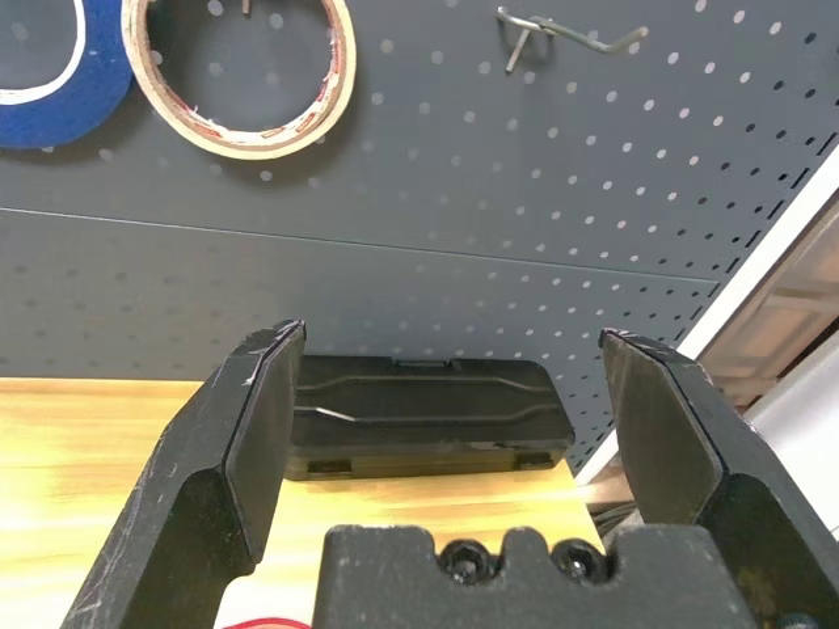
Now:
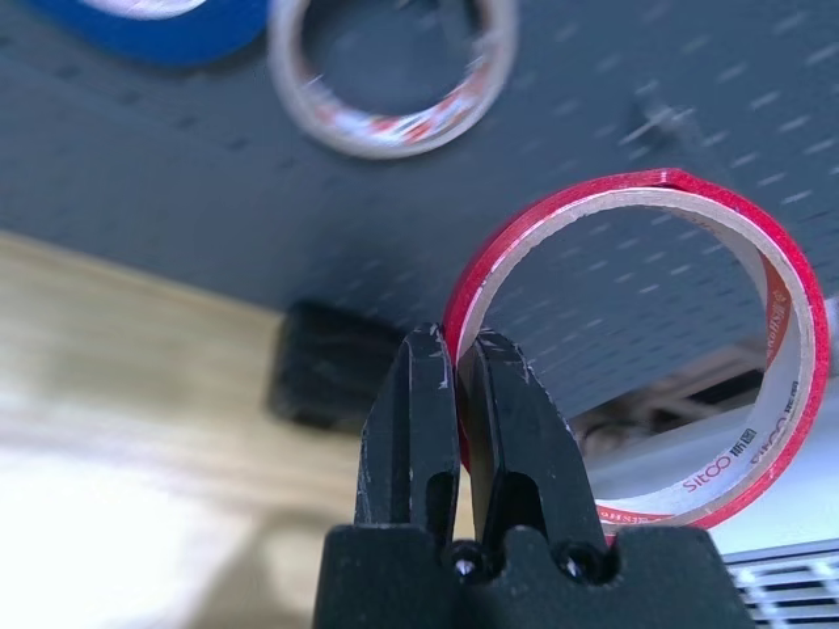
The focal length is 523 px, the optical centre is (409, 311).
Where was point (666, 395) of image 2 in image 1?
[751, 378]
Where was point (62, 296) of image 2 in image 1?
[62, 420]
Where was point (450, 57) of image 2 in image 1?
[306, 45]
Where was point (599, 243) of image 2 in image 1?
[545, 186]
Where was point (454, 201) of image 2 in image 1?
[382, 191]
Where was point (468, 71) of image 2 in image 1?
[325, 49]
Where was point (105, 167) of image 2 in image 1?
[59, 272]
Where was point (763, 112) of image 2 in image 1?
out of view
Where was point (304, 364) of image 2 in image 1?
[305, 410]
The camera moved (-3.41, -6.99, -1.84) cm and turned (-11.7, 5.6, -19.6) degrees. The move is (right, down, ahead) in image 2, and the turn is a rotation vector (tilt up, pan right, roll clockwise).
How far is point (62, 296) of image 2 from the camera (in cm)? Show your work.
Match in image 1: (62, 420)
Lens distortion: small
With the camera's turn undone = (62, 420) rotated by (11.7, -5.6, 19.6) degrees = (-17, 177)
Disparity in y = 177 − 296 = -119 px
Pixels from centre = 177 − 311 = -134 px
Depth = (focal length × move down − pixels from centre × move ahead) ÷ disparity = (523 × (-6.99) − (-134) × (-1.84)) ÷ (-119) = (-3655.77 − 246.56) ÷ (-119) = -3902.33 ÷ (-119) = 32.8 cm
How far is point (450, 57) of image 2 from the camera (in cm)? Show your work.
Match in image 1: (306, 45)
Lens distortion: small
With the camera's turn undone = (306, 45) rotated by (11.7, -5.6, 19.6) degrees = (366, -145)
Disparity in y = -145 − 57 = -202 px
Pixels from centre = -145 − 311 = -456 px
Depth = (focal length × move down − pixels from centre × move ahead) ÷ disparity = (523 × (-6.99) − (-456) × (-1.84)) ÷ (-202) = (-3655.77 − 839.04) ÷ (-202) = -4494.81 ÷ (-202) = 22.3 cm
